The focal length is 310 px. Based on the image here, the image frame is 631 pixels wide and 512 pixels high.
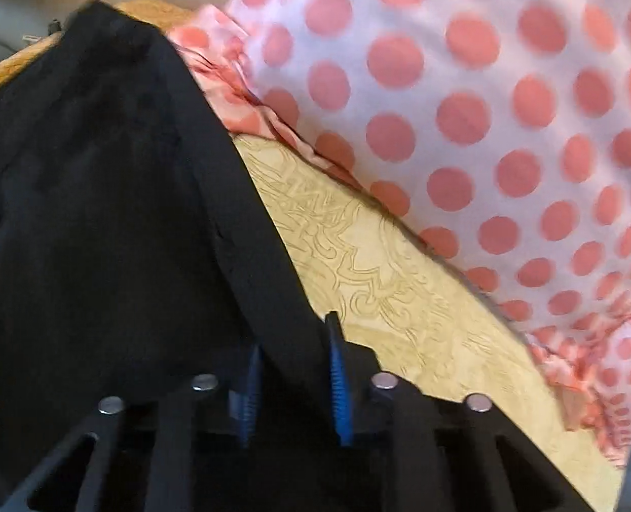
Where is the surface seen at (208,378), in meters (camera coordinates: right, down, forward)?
(-0.029, 0.034, 0.078)

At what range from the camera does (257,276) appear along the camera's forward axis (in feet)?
0.397

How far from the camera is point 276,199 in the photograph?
0.540 ft

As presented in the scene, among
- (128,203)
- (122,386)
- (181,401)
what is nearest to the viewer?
(181,401)

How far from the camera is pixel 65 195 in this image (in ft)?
0.373

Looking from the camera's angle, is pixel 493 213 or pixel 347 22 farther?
pixel 493 213

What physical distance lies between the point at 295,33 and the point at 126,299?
0.554 ft

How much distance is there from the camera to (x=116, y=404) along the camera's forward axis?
0.060 meters

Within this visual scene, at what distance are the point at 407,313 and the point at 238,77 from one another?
0.616 feet

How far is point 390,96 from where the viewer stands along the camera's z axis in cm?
15.2

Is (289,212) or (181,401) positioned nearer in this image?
(181,401)

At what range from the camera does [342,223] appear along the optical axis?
17.7 cm

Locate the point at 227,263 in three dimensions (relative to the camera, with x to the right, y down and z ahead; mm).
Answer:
(-35, 3, 121)

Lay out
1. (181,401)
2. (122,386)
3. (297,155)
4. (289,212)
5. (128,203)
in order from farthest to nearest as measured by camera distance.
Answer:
(297,155), (289,212), (128,203), (122,386), (181,401)

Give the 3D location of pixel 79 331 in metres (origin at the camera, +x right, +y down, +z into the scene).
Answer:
(-0.095, 0.032, 0.098)

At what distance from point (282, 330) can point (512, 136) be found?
157 millimetres

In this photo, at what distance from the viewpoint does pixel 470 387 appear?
0.555ft

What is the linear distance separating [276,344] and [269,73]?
160 millimetres

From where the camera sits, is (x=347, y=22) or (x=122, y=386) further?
(x=347, y=22)

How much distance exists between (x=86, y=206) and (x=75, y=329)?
58mm

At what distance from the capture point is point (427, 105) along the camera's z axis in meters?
0.148

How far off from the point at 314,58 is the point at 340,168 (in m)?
0.071

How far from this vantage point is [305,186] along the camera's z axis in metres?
0.177
